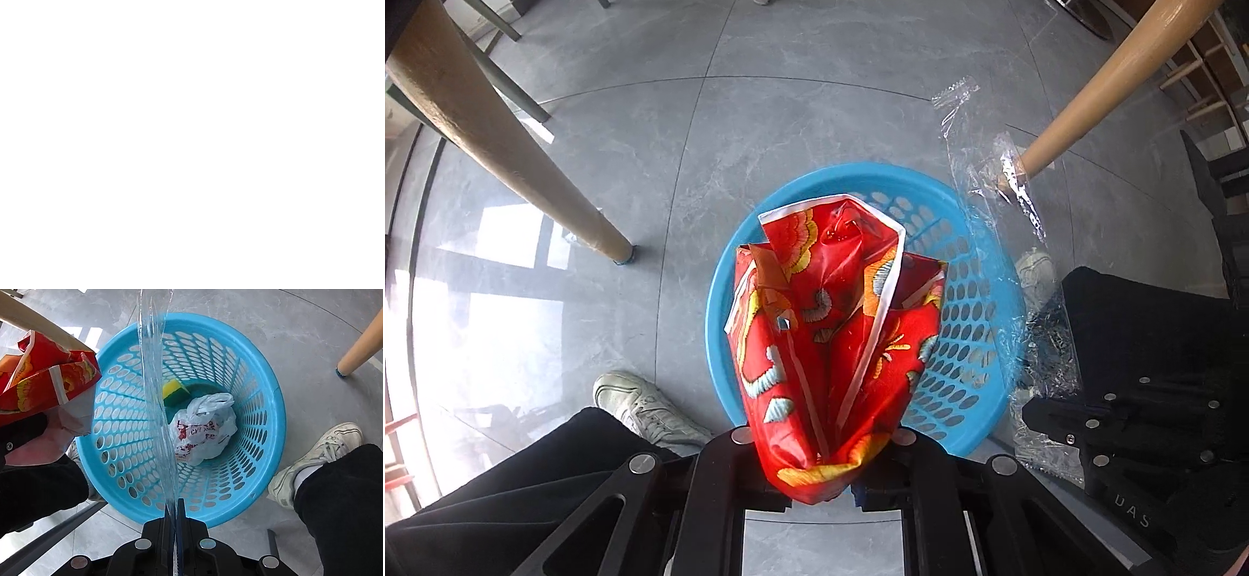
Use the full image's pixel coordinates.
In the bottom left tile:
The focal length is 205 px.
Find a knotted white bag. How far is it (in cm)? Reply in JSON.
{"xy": [203, 428], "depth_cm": 36.3}
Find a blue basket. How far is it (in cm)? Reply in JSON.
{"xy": [266, 451], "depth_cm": 21.1}
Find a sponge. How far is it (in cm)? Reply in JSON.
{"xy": [174, 392], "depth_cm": 39.3}
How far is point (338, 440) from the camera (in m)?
0.321
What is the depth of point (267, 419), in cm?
21.7
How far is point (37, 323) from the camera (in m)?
0.253
